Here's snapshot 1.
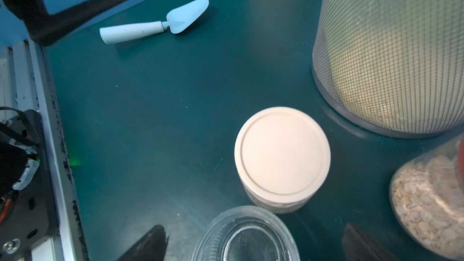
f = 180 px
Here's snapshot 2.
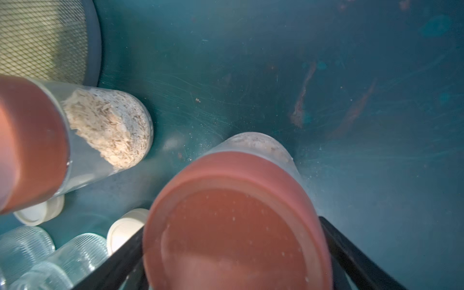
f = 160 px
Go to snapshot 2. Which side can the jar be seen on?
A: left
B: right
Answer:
A: left
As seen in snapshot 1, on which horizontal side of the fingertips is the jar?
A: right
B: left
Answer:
A: right
